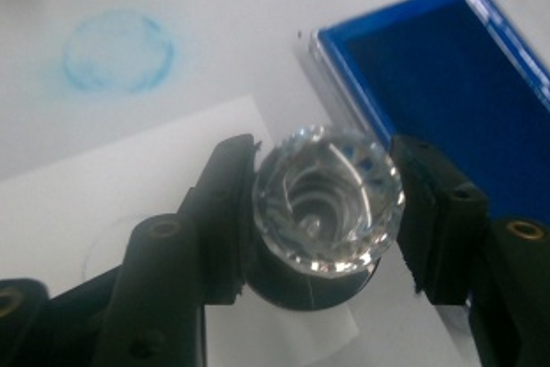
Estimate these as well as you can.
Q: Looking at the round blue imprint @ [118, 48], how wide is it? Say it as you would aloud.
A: Forty-seven millimetres
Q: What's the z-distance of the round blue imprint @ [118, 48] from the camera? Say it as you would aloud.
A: One hundred seventy-two millimetres
